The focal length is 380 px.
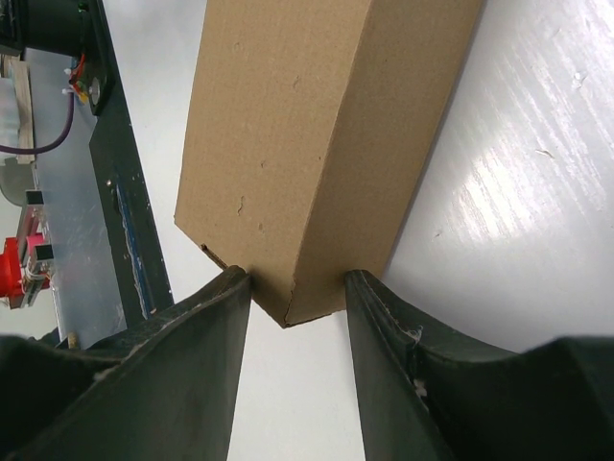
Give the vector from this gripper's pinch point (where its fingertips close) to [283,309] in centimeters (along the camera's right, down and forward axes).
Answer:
(-0.5, 0.9, -2.1)

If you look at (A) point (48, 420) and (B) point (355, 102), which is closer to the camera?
(A) point (48, 420)

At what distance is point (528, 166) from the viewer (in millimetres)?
123

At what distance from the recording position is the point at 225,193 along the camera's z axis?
15.2 cm

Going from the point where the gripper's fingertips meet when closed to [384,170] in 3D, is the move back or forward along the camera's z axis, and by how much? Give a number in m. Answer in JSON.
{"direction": "back", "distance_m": 0.022}

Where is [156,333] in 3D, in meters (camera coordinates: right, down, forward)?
(-0.031, 0.022, 0.079)

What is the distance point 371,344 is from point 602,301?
0.073 m

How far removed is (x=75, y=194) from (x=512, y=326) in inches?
24.18

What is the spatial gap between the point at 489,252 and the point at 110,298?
46.0 centimetres

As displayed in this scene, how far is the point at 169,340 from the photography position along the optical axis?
0.075 meters

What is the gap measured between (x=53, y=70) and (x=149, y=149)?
1.370 ft

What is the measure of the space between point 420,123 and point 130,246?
0.354 metres

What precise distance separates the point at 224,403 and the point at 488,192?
0.110m

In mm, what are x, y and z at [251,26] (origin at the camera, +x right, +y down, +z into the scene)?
(-19, -72, 135)

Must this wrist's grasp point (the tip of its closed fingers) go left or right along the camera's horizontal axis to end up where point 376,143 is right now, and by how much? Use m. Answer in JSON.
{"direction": "right", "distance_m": 0.025}

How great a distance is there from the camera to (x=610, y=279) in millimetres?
109

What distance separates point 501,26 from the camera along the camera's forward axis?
0.411 ft

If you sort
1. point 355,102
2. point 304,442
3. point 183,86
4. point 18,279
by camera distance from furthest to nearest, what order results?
point 18,279 → point 183,86 → point 304,442 → point 355,102

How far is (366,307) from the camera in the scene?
0.106 meters

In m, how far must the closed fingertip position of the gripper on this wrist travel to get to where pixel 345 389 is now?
0.079

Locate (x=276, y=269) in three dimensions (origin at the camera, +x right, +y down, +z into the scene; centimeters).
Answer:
(-1.0, 1.4, 13.0)

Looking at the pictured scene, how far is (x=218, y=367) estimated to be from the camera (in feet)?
0.313

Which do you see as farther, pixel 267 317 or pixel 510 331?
pixel 267 317

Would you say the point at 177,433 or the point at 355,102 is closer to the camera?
the point at 177,433

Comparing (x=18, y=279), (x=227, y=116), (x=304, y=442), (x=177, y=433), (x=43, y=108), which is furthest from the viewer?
(x=18, y=279)

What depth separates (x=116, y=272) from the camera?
0.443 metres

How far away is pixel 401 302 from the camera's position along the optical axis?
10.3 cm
